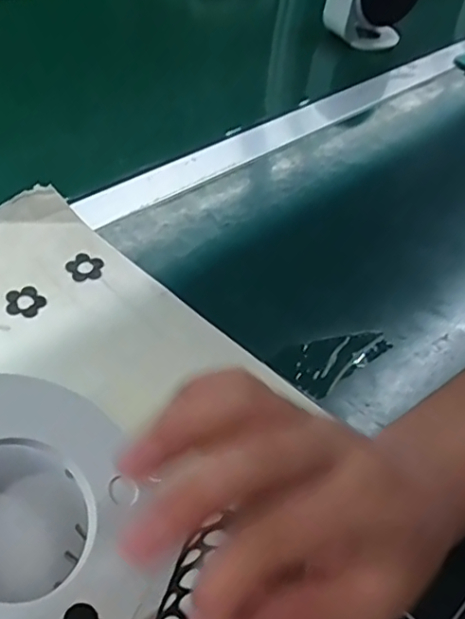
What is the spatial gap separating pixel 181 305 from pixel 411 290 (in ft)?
0.593

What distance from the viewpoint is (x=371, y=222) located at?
54.1 centimetres

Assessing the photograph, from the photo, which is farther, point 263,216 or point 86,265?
point 263,216

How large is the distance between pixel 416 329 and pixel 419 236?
11.8 cm

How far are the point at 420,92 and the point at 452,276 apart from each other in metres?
0.329

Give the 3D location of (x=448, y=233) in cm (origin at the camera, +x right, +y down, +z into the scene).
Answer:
(18.5, -6.5, 52.7)

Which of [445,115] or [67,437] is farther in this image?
[445,115]

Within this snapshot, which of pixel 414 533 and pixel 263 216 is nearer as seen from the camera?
pixel 414 533

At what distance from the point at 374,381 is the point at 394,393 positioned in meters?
0.015

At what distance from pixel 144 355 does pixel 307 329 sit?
4.80 inches

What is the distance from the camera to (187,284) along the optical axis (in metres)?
0.437

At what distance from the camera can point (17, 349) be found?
1.220ft

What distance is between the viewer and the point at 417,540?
0.184 metres

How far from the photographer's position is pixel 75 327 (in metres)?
0.393

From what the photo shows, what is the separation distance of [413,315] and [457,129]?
0.313 metres

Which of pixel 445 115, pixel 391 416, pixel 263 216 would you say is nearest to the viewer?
pixel 391 416

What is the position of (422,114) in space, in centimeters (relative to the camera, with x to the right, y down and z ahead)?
(21.0, -21.5, 68.4)

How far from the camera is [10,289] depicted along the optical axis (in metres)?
0.408

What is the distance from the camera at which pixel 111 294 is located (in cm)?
42.0

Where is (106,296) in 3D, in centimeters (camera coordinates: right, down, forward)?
(-8.9, -0.9, 41.9)

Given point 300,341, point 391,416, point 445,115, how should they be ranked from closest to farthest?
point 391,416 → point 300,341 → point 445,115

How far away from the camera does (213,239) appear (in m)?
0.481

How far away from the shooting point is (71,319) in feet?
1.307
